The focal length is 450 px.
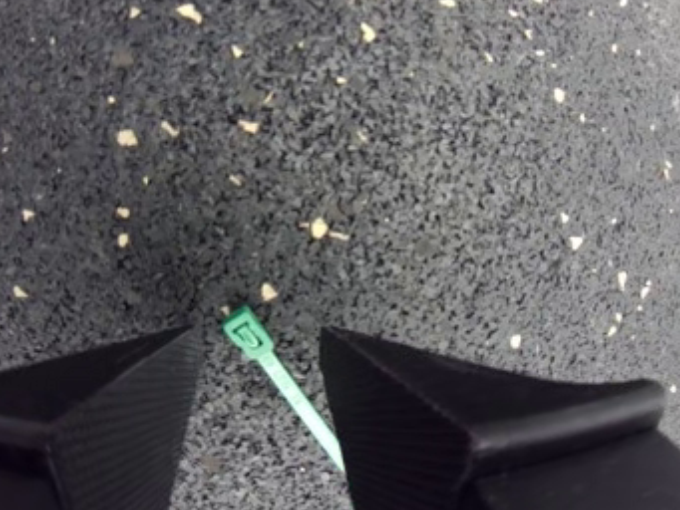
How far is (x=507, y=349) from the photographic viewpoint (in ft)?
0.465

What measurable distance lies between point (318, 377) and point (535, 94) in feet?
0.368

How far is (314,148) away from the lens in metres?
0.119

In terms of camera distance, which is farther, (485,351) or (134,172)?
(485,351)

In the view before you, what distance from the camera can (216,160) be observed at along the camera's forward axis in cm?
11.4

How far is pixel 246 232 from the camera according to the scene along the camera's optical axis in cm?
11.8

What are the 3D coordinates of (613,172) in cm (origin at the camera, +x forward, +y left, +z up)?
(14.5, -10.3, 2.8)

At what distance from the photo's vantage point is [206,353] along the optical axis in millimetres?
120

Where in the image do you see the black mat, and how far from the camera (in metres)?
(407,100), 0.124 metres

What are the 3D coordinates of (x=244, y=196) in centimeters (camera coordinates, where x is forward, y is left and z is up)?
(11.7, 2.5, 1.5)

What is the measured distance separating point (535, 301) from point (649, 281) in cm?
6.5

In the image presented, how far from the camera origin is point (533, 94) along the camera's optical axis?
5.24 inches

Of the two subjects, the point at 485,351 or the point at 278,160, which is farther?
the point at 485,351

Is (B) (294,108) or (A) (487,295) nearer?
(B) (294,108)

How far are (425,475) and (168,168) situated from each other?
94 mm

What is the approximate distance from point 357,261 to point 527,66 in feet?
0.280

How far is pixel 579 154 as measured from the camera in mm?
140

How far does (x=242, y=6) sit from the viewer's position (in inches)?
4.32
